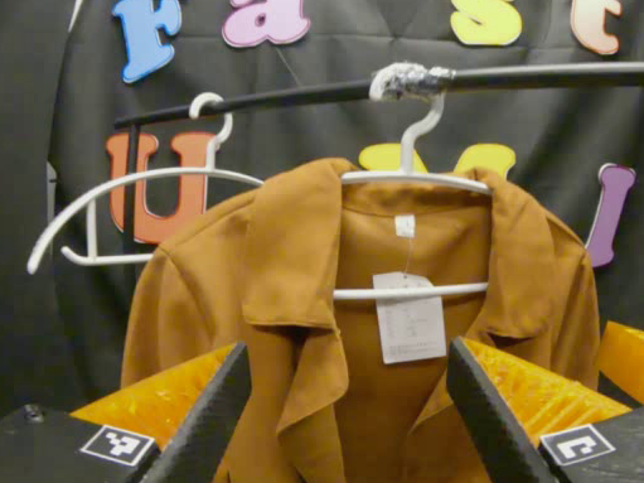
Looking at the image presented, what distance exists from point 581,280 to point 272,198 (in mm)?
254

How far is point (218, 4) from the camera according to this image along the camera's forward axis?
31.23 inches

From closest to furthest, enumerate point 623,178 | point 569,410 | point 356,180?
point 569,410 < point 356,180 < point 623,178

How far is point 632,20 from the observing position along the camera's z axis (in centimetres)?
62.6

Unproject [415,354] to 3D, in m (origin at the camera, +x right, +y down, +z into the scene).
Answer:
(0.068, 0.099, 0.289)

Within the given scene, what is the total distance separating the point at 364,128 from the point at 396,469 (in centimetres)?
67.4

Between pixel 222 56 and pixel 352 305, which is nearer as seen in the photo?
pixel 352 305

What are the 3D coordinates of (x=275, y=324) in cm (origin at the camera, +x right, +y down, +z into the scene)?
(-2.8, 5.8, 24.0)

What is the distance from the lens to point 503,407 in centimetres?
9.3

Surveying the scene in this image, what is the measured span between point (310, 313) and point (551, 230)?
7.87 inches

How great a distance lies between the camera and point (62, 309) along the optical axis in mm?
859

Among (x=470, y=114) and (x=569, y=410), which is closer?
(x=569, y=410)

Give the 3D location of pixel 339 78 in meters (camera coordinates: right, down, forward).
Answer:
(0.033, -0.378, 0.767)

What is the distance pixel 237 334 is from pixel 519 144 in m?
0.731

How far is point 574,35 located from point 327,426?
961 mm

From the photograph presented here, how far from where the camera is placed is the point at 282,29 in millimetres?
774

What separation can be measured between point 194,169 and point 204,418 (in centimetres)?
30.4

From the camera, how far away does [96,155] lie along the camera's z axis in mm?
822

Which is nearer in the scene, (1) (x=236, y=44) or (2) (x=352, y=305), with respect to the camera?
(2) (x=352, y=305)

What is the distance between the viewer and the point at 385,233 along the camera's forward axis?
0.951 feet

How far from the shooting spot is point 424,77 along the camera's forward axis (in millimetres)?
240

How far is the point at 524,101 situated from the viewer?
2.382 feet

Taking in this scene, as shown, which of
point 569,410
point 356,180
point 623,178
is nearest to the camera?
point 569,410
